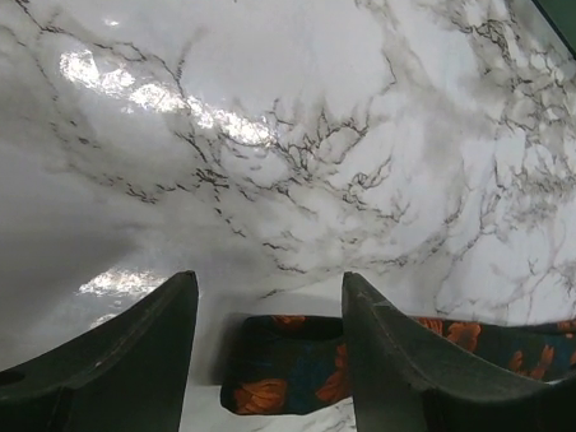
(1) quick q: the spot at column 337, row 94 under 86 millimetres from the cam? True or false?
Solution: False.
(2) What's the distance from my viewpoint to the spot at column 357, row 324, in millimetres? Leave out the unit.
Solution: 114
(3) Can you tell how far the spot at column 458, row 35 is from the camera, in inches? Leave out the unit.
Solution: 10.0
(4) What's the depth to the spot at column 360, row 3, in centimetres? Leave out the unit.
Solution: 20.3
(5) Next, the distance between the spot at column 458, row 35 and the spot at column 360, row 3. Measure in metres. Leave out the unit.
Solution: 0.076
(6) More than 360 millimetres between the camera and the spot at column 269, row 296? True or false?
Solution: False.
